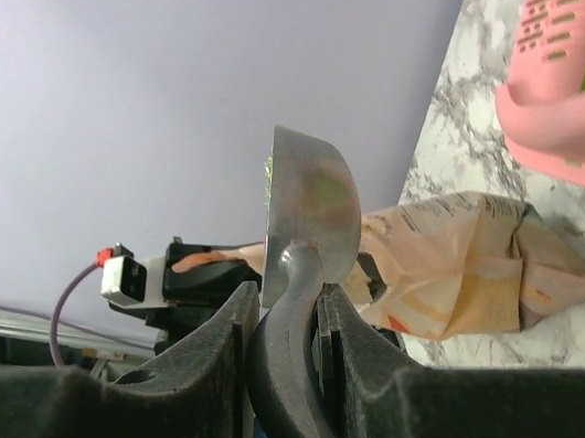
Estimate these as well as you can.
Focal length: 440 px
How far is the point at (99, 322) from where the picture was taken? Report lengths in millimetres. 925 mm from the camera.
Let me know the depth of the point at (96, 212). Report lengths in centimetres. Its depth is about 84.4 cm.
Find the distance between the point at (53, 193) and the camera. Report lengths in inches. Roughly 32.7 in.
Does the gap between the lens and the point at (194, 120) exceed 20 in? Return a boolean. True
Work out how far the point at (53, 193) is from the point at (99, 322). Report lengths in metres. Around 0.287 m, point to point.
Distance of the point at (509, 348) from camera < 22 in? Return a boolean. True
